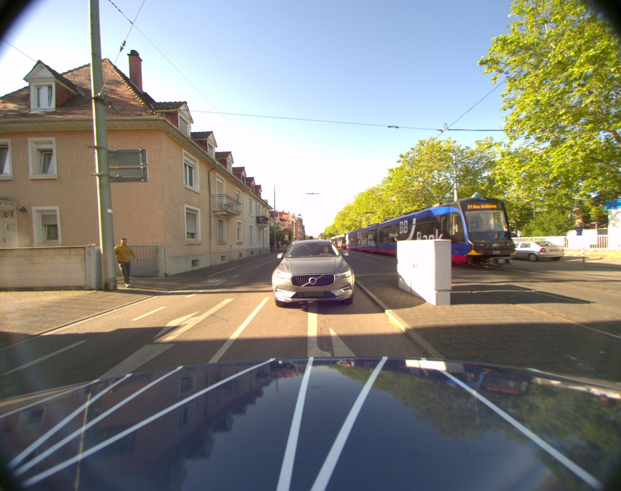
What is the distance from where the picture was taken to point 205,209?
14.8 m

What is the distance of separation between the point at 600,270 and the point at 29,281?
958 inches

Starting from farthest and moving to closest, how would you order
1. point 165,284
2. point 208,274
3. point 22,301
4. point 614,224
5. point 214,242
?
1. point 614,224
2. point 214,242
3. point 208,274
4. point 165,284
5. point 22,301

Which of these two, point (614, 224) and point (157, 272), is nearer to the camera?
point (157, 272)

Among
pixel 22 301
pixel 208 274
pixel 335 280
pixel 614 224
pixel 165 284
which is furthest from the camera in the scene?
pixel 614 224

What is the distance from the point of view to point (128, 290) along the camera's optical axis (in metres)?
8.07

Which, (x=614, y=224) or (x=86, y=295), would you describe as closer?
(x=86, y=295)

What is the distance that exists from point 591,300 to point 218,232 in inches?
728

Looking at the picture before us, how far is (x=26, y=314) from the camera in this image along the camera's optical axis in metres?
5.36

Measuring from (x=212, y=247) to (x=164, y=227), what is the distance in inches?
201

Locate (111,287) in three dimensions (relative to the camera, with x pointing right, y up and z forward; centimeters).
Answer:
(-669, -131, 729)

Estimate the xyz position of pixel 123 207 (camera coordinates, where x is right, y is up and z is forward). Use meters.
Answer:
(-9.10, 1.98, 10.55)

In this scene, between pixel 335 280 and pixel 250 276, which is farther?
pixel 250 276

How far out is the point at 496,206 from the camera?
947 centimetres

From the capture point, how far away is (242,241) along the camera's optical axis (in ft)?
73.4

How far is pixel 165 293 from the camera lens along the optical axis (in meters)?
8.08

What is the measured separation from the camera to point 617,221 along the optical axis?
16.8m

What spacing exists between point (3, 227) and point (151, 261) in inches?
310

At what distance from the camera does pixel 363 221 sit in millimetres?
71543

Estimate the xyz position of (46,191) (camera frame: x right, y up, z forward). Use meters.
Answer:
(-12.82, 2.70, 10.53)

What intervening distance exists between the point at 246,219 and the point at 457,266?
64.3 ft

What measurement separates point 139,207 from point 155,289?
181 inches

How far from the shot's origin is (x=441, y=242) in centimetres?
1136
